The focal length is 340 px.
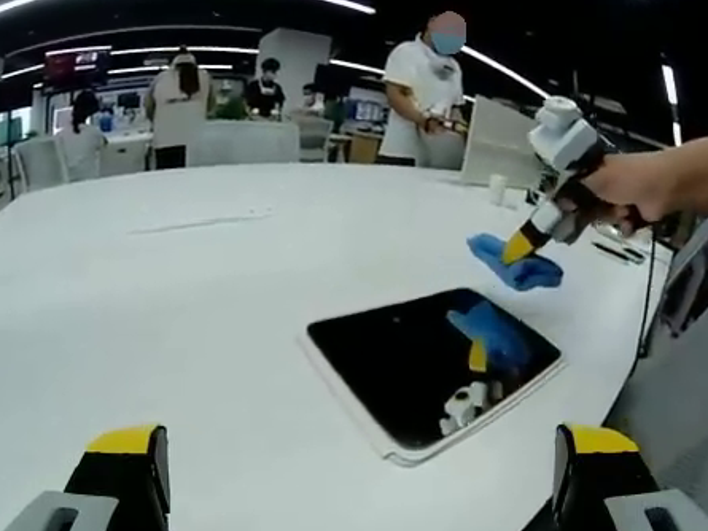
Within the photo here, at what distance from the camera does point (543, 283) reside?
0.343m

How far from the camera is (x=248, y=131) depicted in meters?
1.206

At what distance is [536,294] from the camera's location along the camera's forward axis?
450 millimetres

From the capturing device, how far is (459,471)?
0.604ft

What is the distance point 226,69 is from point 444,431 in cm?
598.2

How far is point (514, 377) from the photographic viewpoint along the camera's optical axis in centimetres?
26.9

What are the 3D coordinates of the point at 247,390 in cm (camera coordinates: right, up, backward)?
(-8.1, -9.3, -23.2)

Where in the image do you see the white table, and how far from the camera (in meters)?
(120, 313), 0.290 meters

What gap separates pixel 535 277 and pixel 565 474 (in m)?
0.310

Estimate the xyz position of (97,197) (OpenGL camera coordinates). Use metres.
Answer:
(-0.695, 0.203, -0.710)

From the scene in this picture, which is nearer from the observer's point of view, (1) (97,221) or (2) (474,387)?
(2) (474,387)

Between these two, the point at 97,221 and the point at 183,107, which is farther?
the point at 183,107

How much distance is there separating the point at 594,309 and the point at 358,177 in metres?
0.844

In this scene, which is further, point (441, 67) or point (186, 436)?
point (441, 67)

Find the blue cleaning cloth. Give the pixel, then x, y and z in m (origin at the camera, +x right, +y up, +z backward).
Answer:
(514, 266), at (0.181, 0.002, -0.350)

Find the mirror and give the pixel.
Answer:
(436, 366)

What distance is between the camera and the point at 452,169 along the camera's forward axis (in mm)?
1802

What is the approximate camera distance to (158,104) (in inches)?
75.16

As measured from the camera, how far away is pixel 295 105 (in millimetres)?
4914

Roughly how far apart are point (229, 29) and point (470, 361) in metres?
6.087
